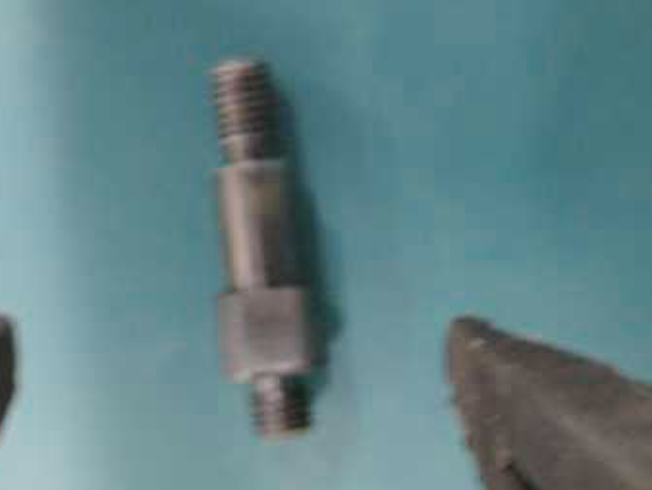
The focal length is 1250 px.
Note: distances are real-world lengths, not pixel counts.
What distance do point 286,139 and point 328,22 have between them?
0.070 ft

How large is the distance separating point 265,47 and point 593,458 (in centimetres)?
12.7

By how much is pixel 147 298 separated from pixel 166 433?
2.5cm

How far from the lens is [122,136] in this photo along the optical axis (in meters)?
0.218

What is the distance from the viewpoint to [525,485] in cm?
13.3

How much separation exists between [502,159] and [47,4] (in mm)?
83

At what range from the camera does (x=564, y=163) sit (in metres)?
0.221

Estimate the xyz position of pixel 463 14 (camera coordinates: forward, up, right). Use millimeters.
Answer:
(219, 39, 23)

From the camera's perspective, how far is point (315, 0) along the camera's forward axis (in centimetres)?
21.8

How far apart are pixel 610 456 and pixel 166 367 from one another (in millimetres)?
129

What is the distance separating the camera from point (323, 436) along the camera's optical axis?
22.4 centimetres

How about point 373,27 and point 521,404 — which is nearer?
point 521,404

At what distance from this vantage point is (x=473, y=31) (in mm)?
219

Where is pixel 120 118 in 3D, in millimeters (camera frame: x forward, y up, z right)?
(218, 22, -36)

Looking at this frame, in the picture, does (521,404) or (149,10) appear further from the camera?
(149,10)

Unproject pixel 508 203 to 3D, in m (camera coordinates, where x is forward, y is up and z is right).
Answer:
(0.221, 0.007, 0.032)

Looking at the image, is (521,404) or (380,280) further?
(380,280)

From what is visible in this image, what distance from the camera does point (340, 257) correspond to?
0.221m

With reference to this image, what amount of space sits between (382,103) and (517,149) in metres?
0.025

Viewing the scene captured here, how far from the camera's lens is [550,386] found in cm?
12.2

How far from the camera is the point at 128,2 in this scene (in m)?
0.217
